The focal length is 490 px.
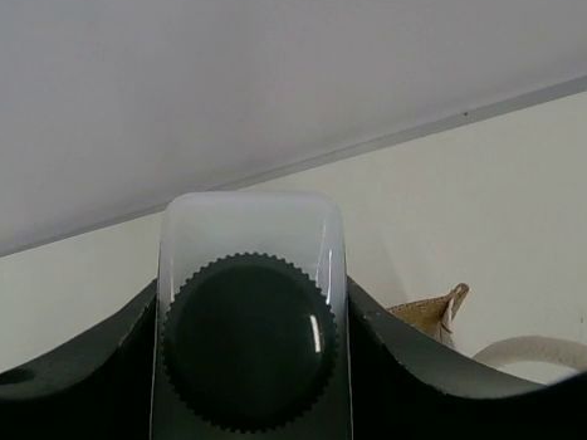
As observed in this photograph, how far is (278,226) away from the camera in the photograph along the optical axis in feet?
0.372

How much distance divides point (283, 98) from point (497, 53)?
0.666 ft

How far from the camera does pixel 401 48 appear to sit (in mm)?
416

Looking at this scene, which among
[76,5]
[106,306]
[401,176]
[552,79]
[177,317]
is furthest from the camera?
[552,79]

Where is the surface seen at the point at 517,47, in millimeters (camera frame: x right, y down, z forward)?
(203, -158, 462)

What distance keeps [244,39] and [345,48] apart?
8.6 centimetres

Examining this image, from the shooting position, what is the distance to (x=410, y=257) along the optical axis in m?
0.438

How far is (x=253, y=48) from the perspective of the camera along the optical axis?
1.207ft

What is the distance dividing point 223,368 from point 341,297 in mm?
33

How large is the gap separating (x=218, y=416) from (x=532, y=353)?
1.196ft

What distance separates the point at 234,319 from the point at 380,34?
1.155ft

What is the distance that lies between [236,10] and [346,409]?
11.80 inches

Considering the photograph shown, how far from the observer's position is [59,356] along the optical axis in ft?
0.274

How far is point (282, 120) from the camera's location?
44.6 centimetres

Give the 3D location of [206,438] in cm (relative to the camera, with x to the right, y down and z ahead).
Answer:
(-1.8, 4.6, 10.2)

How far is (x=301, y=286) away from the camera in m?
0.099

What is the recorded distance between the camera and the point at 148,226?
1.537ft

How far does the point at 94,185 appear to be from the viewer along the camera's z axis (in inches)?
17.27

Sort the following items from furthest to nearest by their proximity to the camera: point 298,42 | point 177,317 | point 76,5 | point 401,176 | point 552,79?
1. point 552,79
2. point 401,176
3. point 298,42
4. point 76,5
5. point 177,317

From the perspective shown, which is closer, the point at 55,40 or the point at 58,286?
the point at 55,40

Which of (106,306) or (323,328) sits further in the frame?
(106,306)

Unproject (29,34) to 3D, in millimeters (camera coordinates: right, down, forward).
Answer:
(-168, -118, 300)

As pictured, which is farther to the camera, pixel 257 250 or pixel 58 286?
pixel 58 286
